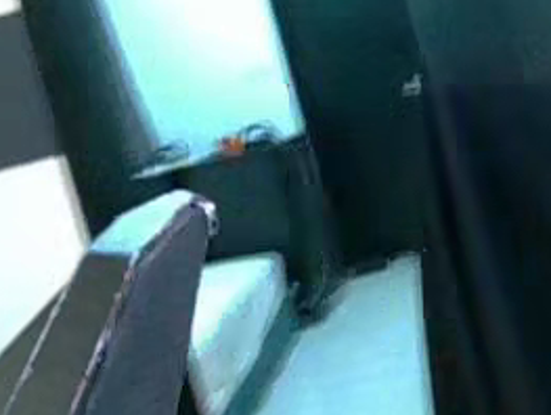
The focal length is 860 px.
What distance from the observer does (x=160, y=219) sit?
10.2 cm

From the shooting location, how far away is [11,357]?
8.8 centimetres

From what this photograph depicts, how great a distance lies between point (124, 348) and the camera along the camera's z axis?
8.4 centimetres

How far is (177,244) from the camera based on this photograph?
0.099 meters
